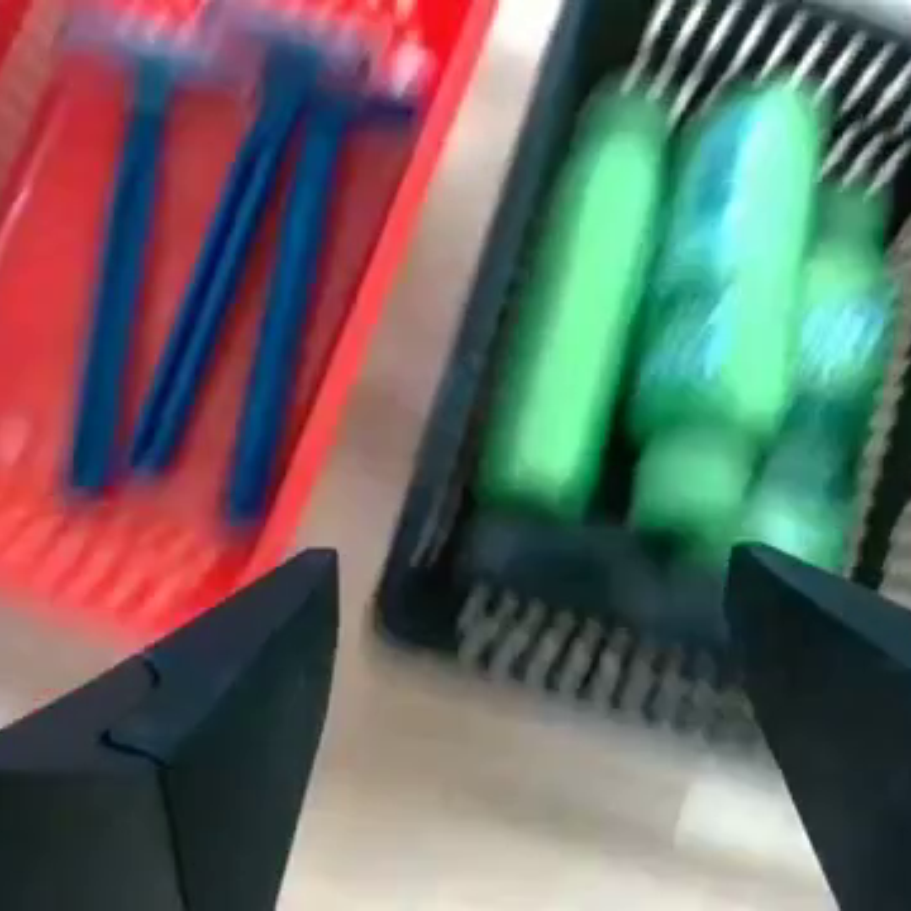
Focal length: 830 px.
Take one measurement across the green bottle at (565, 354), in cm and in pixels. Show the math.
True size: about 10.0 cm
Endpoints: (528, 506), (629, 93)
Size in the image = sqrt((629 - 528)^2 + (506 - 93)^2) = 425 px
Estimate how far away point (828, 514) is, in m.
0.188
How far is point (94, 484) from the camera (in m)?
0.196
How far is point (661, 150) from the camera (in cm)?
19.1
